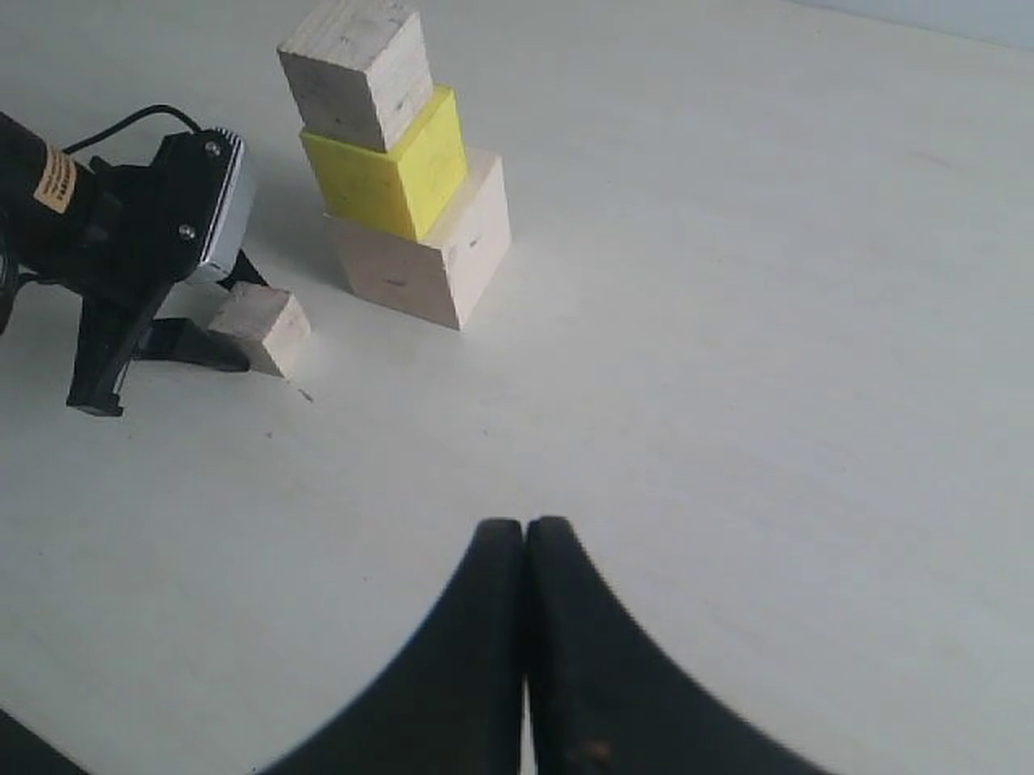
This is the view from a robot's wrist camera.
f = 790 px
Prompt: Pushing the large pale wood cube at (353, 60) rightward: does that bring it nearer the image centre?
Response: yes

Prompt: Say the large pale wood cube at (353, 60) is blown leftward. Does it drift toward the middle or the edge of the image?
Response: the edge

